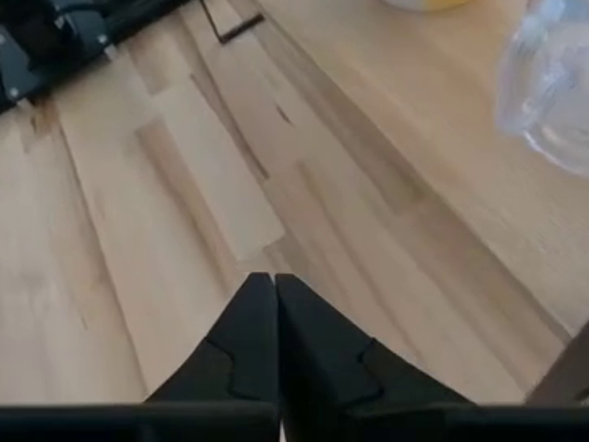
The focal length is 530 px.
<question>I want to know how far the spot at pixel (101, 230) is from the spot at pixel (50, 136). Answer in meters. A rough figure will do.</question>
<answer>As the crow flies, the spot at pixel (101, 230) to the spot at pixel (50, 136) is 0.14 meters.</answer>
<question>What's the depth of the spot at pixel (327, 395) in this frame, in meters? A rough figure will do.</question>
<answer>The range from the camera to the spot at pixel (327, 395) is 0.07 meters.</answer>
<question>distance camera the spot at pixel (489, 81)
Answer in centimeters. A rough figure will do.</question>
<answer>The spot at pixel (489, 81) has a depth from the camera of 23 centimeters.</answer>
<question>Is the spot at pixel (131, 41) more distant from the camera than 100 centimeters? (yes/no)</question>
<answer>no</answer>
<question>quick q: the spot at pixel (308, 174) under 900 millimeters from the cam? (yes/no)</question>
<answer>yes</answer>
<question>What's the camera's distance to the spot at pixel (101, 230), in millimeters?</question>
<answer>Measured from the camera, the spot at pixel (101, 230) is 425 millimeters away.</answer>
